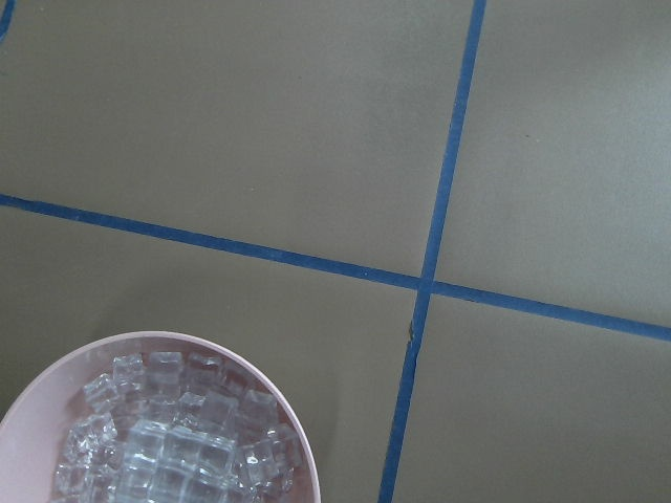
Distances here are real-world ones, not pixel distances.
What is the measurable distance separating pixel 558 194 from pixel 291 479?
0.290 meters

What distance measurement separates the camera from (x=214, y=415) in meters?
0.326

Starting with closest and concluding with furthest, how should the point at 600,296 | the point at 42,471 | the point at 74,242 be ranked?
1. the point at 42,471
2. the point at 600,296
3. the point at 74,242

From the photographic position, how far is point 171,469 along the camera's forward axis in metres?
0.317

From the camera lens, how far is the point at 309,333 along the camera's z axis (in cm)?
37.9

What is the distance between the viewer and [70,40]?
0.420 meters

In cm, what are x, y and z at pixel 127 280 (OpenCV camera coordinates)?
(-16.9, 2.5, 39.1)

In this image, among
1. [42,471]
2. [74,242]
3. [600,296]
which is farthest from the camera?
[74,242]

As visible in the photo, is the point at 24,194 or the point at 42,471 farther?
the point at 24,194

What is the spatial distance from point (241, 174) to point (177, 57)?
11.9 centimetres

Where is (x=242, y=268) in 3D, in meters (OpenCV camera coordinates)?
(-0.075, 0.015, 0.388)

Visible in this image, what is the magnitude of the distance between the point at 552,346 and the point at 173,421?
28.1cm

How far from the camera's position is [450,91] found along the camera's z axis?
0.398 metres

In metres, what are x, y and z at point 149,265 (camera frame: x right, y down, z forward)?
(-0.151, 0.013, 0.392)

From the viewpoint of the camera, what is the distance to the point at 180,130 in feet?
1.328

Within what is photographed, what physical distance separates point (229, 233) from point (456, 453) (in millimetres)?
245

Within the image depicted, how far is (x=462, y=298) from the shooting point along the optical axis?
378mm

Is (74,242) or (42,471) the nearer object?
(42,471)

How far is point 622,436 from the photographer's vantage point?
360 millimetres

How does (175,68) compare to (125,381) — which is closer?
(125,381)

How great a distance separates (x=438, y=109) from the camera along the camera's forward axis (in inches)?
15.61

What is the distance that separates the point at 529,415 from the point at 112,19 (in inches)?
18.67

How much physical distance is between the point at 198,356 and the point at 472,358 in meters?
0.203
